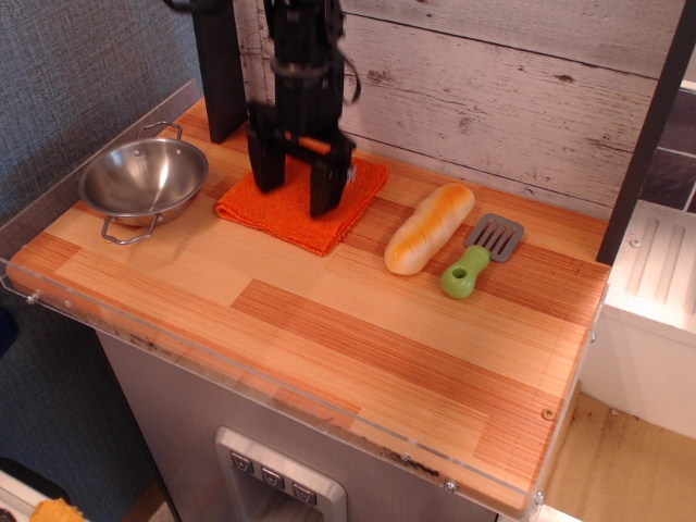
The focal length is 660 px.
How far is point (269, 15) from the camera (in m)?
0.44
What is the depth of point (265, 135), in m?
0.50
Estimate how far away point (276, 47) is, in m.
0.44
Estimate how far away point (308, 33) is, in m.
0.43
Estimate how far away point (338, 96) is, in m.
0.48
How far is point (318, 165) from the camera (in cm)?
47.0
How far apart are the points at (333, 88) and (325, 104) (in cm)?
1.3
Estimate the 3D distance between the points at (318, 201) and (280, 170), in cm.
6.3
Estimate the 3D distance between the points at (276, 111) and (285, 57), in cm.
4.5
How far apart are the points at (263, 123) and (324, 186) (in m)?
0.07
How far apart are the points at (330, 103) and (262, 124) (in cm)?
5.7
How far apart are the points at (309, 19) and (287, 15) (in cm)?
1.5
